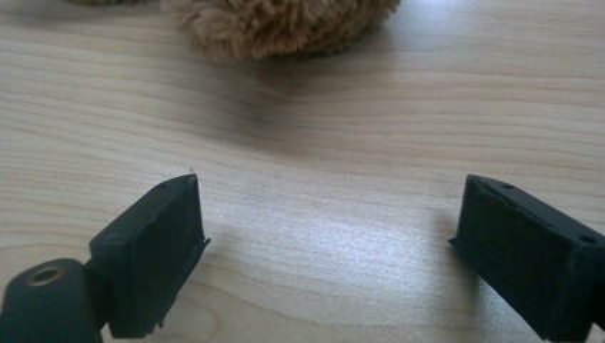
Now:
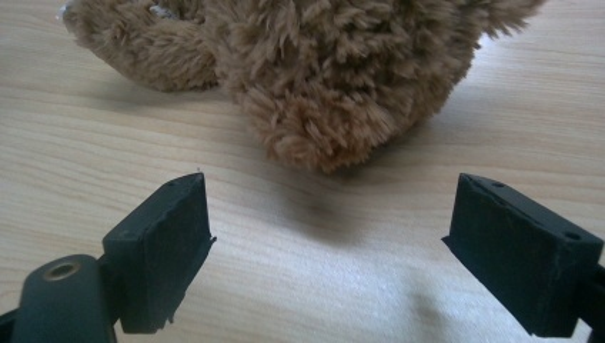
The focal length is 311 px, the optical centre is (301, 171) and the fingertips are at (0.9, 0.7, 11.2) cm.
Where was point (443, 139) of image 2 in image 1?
[400, 45]
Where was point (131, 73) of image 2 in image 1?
out of view
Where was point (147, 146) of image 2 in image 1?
[66, 64]
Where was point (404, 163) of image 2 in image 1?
[357, 71]
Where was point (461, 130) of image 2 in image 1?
[420, 37]
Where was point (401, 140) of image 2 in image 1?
[355, 49]
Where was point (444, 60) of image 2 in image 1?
out of view
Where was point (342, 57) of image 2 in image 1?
out of view
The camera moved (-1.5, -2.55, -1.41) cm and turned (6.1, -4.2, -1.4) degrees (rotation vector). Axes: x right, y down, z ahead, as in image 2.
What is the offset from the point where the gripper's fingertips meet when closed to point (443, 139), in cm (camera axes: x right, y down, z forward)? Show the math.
Same point in image 1: (400, 45)
Lens distortion: small
Without the rotation = (400, 45) rotated by (-6.1, 4.2, 1.4) degrees = (424, 82)
Shift in y = 82 − 139 = -57 px
Pixels from centre = 82 − 171 = -89 px
Depth = (focal length × move down − pixels from centre × move ahead) ÷ shift = (311 × (-2.55) − (-89) × (-1.41)) ÷ (-57) = (-793.05 − 125.49) ÷ (-57) = -918.54 ÷ (-57) = 16.1 cm
Right of the camera = (x − centre x) × depth ÷ focal length = (443 − 301) × 16.1 ÷ 311 = 7.4 cm
Down from the camera = (y − centre y) × depth ÷ focal length = (139 − 171) × 16.1 ÷ 311 = -1.7 cm
Offset = (right, down, depth) − fingertips = (7.4, -1.7, 16.1) − (0.9, 0.7, 11.2) = (6.5, -2.4, 4.9) cm
Would the fingertips close on that exact spot? no
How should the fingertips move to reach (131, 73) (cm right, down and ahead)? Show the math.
Same point in image 1: out of view, so can't triangulate
Depth ≈ 19.6 cm
Right of the camera = (x − centre x) × depth ÷ focal length = (131 − 301) × 19.6 ÷ 311 = -10.7 cm
Down from the camera = (y − centre y) × depth ÷ focal length = (73 − 171) × 19.6 ÷ 311 = -6.2 cm
Offset = (right, down, depth) − fingertips = (-10.7, -6.2, 19.6) − (0.9, 0.7, 11.2) = (-11.6, -6.9, 8.4) cm
Would the fingertips close on that exact spot? no
